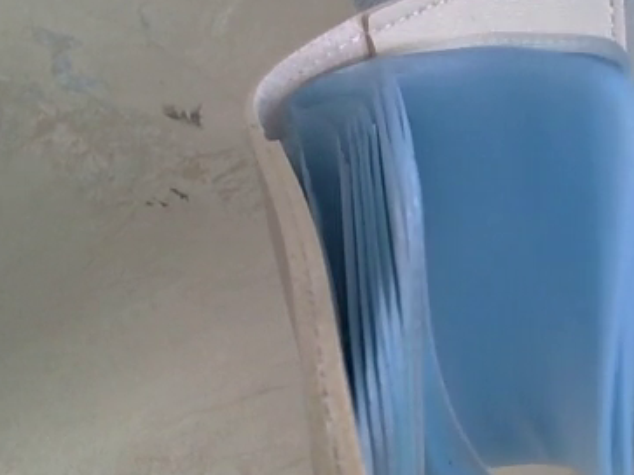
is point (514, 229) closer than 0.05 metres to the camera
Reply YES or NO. NO
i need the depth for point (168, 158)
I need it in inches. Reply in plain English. Looking through the camera, point (168, 158) is about 18.2 inches away.
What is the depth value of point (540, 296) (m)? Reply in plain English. The depth of point (540, 296) is 0.108 metres.
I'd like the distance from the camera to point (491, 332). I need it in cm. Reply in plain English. Relative to the camera, point (491, 332) sits at a depth of 11.0 centimetres.
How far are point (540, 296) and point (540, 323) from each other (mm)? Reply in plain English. In the real scene, point (540, 296) and point (540, 323) are separated by 5 millimetres, point to point.
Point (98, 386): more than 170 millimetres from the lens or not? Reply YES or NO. YES
